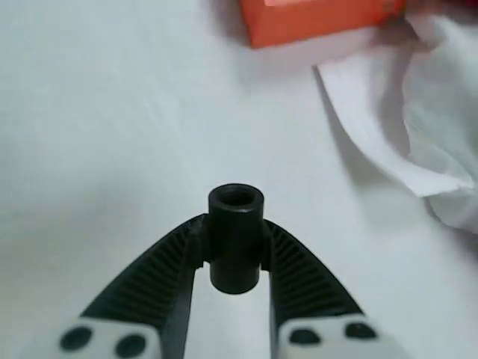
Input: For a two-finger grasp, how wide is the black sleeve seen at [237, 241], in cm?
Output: Approximately 2.1 centimetres.
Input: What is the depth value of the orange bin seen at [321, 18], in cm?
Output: 20.4 centimetres.
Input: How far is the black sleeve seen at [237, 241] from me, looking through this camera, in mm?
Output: Looks like 123 millimetres.
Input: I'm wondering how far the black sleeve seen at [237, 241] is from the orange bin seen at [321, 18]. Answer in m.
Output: Roughly 0.153 metres in a straight line.
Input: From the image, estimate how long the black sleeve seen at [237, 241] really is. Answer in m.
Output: My estimate is 0.044 metres.
